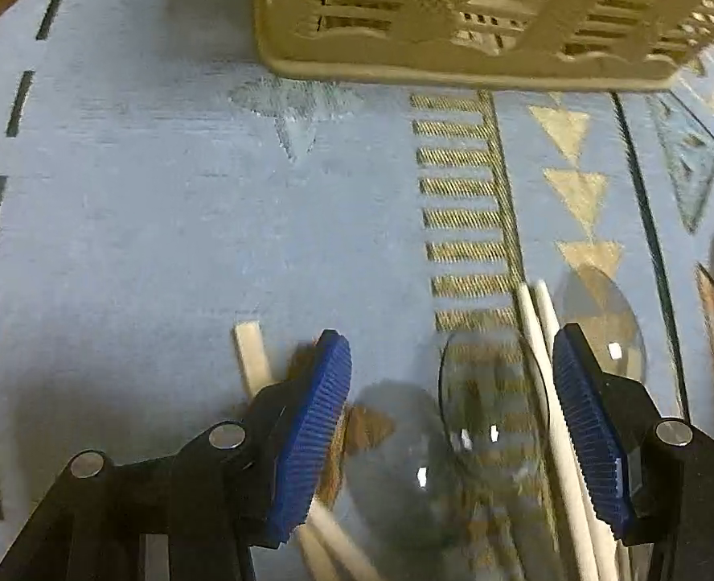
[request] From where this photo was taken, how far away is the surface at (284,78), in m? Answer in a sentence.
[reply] From the lens, the surface at (284,78) is about 0.153 metres away.
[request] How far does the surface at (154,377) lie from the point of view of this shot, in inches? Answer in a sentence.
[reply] Measured from the camera, the surface at (154,377) is 5.1 inches away.
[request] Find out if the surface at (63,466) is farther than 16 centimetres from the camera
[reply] No.
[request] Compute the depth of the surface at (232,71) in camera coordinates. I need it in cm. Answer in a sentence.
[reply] The range from the camera to the surface at (232,71) is 15.1 centimetres.
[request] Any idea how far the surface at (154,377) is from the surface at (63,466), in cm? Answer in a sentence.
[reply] The segment joining the surface at (154,377) and the surface at (63,466) has a length of 4.2 centimetres.
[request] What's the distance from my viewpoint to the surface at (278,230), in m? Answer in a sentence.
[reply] The surface at (278,230) lies at roughly 0.143 metres from the camera.
